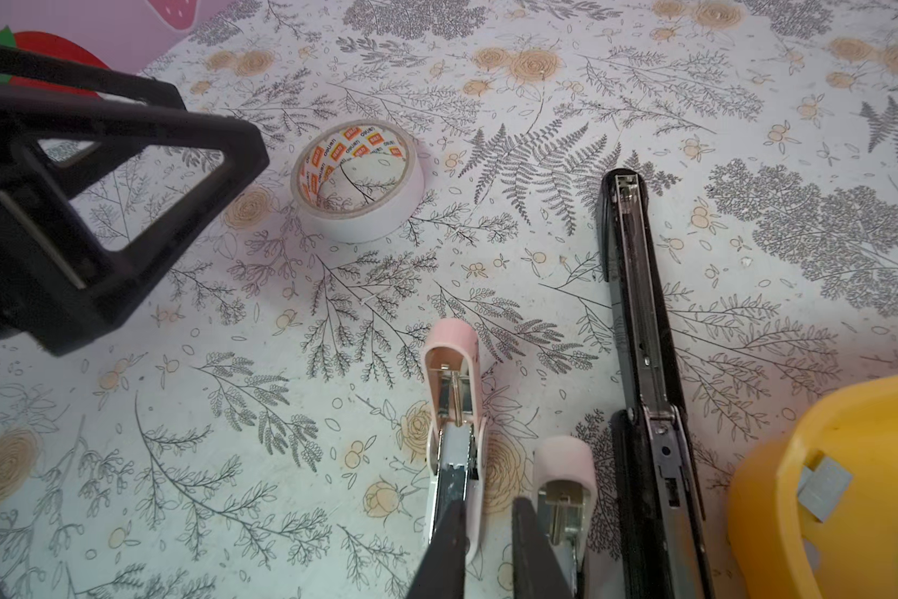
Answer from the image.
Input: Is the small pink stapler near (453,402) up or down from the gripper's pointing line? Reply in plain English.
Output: To aim directly at the small pink stapler near (453,402), the end effector must shift, in its own frame, down.
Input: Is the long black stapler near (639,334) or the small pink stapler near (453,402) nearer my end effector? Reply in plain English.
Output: Among the long black stapler near (639,334) and the small pink stapler near (453,402), the end effector's fingertips are closer to the small pink stapler.
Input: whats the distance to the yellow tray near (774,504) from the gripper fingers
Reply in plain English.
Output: The distance from the fingertips to the yellow tray near (774,504) is 3.9 in.
